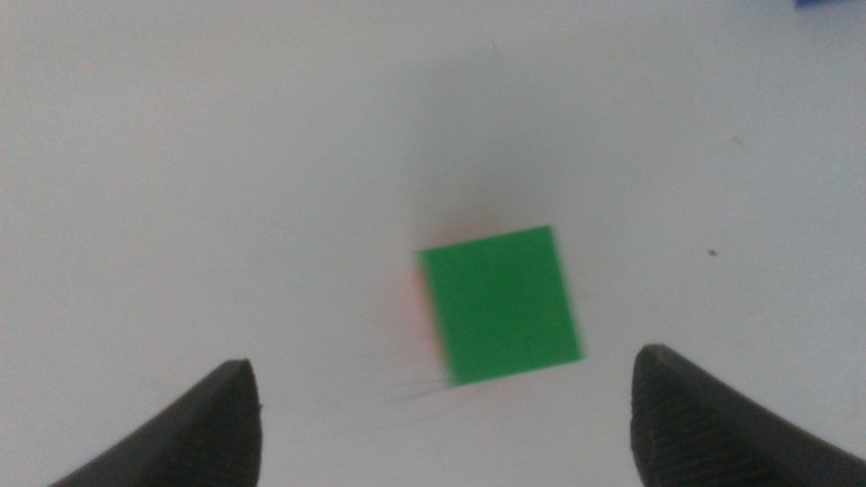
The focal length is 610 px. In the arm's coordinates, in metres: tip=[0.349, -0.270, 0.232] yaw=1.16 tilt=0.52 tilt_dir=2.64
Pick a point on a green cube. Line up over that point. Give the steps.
Green cube: at (499, 303)
Where the gripper would land: (441, 367)
Gap right in the picture ≈ 0.021 m
Gap up in the picture ≈ 0.020 m
Picture right, in the arm's axes = (cos(yaw), sin(yaw)) = (cos(1.16), sin(1.16)) = (0.399, 0.917)
Picture up, in the arm's axes = (-sin(yaw), cos(yaw)) = (-0.917, 0.399)
Move = gap right * picture right + gap up * picture up = 0.021 * (0.399, 0.917) + 0.020 * (-0.917, 0.399) = (-0.010, 0.027) m
New position = tip + move = (0.349, -0.270) + (-0.010, 0.027) = (0.339, -0.243) m
Length of the move = sqrt((-0.010)^2 + 0.027^2) = 0.029 m
Lined up before moving (within 0.02 m)? 0.029 >= 0.02, so no
